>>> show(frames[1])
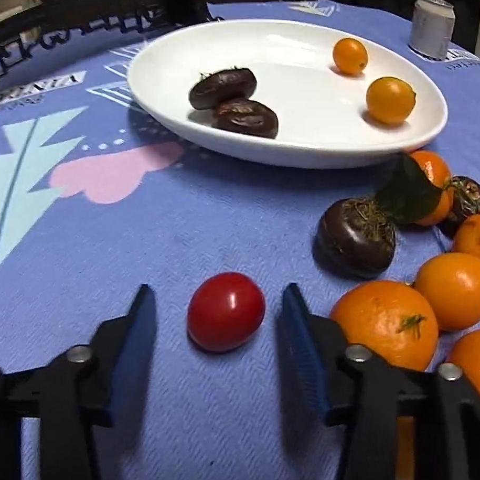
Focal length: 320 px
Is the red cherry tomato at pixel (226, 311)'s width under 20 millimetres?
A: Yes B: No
B
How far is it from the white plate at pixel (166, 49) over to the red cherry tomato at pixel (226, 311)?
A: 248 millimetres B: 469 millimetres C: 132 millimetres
A
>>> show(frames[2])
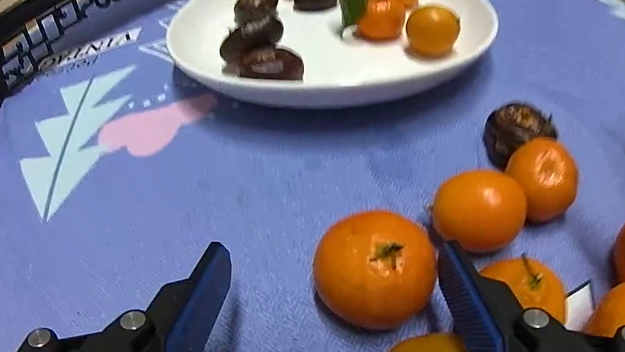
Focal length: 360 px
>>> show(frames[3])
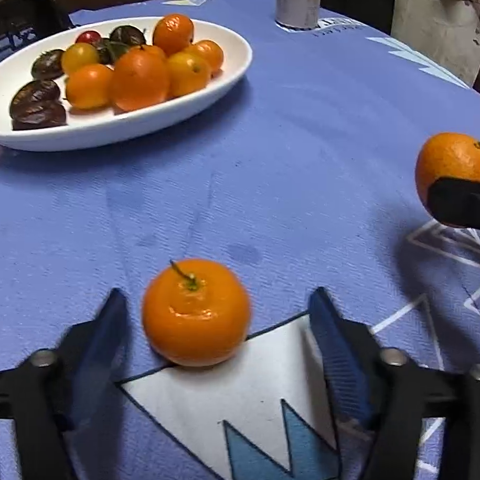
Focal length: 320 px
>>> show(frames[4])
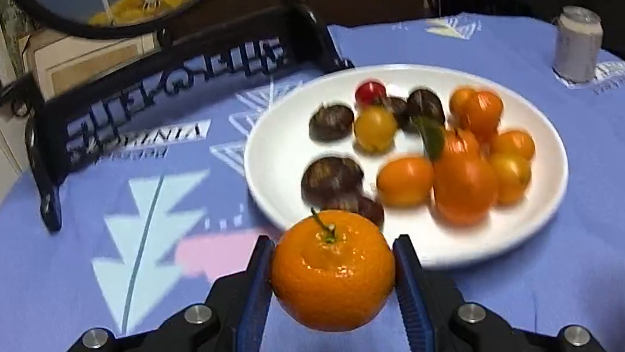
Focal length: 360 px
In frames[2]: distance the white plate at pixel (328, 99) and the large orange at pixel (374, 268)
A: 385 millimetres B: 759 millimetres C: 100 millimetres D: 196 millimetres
C
